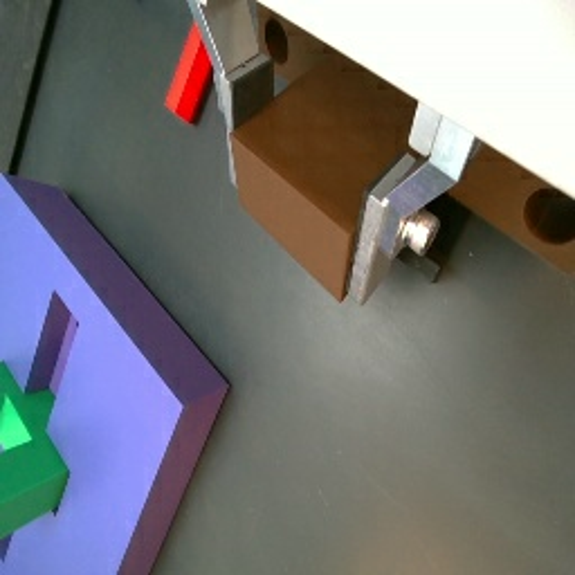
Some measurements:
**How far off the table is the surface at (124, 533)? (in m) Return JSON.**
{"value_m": 0.053}

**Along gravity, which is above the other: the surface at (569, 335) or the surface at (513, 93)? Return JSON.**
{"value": "surface at (513, 93)"}

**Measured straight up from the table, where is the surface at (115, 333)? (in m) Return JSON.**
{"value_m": 0.054}

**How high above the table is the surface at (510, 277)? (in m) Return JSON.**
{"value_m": 0.000}

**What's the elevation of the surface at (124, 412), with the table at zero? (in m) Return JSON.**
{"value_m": 0.054}

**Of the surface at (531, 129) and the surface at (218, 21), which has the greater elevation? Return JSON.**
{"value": "surface at (531, 129)"}

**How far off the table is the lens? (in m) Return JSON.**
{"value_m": 0.217}

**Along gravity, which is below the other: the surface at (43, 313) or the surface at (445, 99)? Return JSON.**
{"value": "surface at (43, 313)"}

